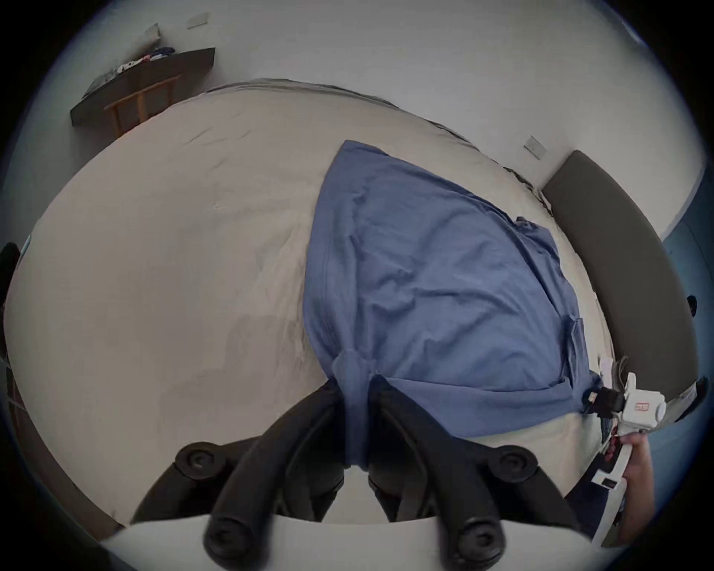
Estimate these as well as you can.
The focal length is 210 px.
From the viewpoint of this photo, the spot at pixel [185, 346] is 0.129 meters away.
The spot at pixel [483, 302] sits 0.243 meters from the camera.
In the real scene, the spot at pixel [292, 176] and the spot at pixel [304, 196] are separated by 0.053 meters, point to point.
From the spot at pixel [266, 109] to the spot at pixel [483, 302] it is 0.668 meters.
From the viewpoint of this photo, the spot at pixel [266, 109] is 0.407 meters away.
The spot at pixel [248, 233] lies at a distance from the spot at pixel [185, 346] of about 0.128 meters.
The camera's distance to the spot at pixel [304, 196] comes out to 0.250 meters.
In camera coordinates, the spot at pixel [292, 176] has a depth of 0.268 meters.
